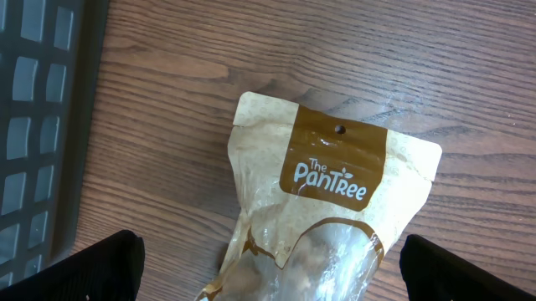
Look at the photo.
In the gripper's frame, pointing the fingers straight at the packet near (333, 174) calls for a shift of 44 mm right and 23 mm down.
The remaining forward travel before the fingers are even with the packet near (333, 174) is 88 mm.
